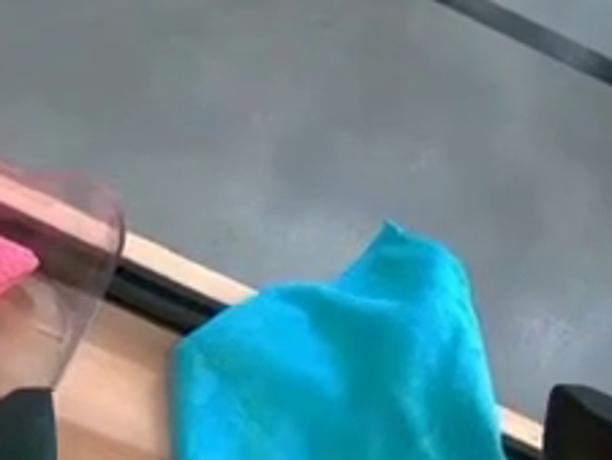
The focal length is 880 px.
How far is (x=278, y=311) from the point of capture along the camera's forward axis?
474 millimetres

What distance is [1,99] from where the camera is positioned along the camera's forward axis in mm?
1503

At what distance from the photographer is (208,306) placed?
470 millimetres

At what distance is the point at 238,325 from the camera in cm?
46.2

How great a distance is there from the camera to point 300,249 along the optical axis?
1.541 meters

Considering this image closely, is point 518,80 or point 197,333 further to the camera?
point 518,80

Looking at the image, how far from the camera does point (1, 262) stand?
42.9 cm

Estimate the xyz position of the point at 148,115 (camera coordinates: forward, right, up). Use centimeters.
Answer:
(157.5, -28.6, 20.4)

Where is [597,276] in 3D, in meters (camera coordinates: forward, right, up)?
(1.706, 0.539, -0.088)

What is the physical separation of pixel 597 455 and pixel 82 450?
0.372 meters

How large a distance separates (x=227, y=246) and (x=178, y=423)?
1061 millimetres

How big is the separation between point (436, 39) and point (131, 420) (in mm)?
1548

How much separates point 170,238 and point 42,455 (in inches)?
54.69

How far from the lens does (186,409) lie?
0.443m

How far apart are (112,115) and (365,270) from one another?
3.722ft

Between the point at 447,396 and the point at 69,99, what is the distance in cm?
123.1

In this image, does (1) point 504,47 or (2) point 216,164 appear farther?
(1) point 504,47

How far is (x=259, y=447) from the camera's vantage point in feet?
1.470

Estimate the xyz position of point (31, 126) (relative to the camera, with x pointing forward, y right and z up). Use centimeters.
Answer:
(149.6, -47.6, 17.8)

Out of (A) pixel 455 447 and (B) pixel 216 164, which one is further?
(B) pixel 216 164

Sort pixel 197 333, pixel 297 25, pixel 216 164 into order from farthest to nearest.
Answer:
pixel 297 25, pixel 216 164, pixel 197 333

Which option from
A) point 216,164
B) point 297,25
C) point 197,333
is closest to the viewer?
point 197,333

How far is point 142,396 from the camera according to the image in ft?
1.476
